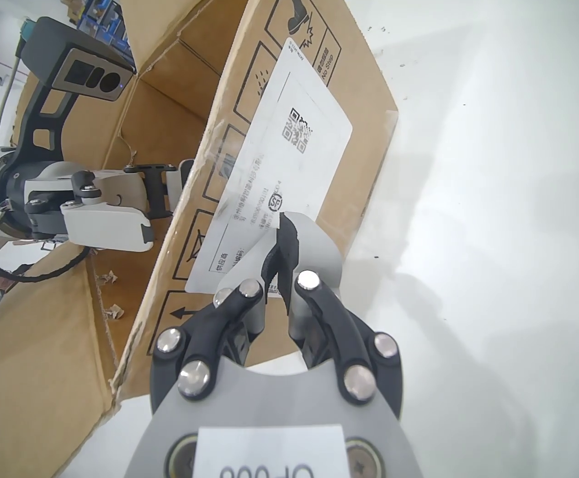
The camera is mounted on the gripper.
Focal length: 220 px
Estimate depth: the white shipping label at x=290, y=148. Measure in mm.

Close to 117 mm.

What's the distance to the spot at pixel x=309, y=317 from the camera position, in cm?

I'd estimate 8.3 cm.

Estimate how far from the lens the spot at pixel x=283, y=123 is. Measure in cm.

Looks like 10.8 cm.

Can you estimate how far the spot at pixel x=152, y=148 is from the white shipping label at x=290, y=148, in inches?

Roughly 9.6 in in a straight line.

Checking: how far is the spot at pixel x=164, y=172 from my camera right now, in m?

It's 0.191 m away.

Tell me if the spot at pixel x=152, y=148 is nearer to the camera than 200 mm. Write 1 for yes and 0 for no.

0

